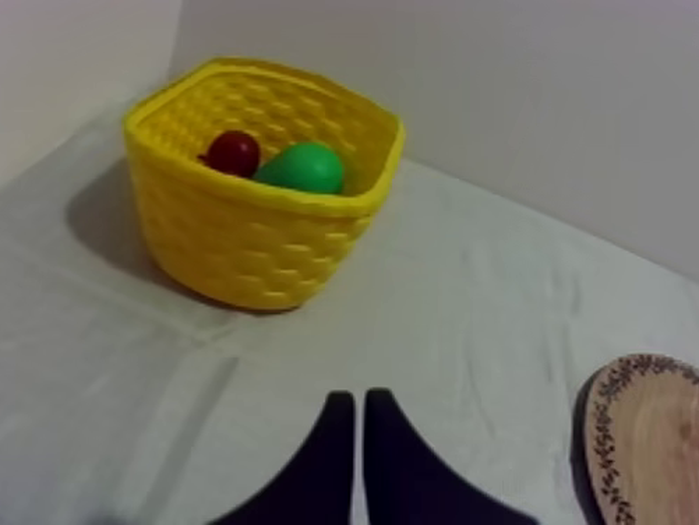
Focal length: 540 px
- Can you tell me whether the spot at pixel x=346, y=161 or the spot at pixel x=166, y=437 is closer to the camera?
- the spot at pixel x=166, y=437
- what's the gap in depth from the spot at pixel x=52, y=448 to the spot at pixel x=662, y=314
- 25.1cm
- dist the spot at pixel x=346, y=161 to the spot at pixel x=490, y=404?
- 24.7cm
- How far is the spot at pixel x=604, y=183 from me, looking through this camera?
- 60.5cm
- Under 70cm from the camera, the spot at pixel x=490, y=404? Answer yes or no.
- yes
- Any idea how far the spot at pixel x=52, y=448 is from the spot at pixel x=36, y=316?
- 11.0cm
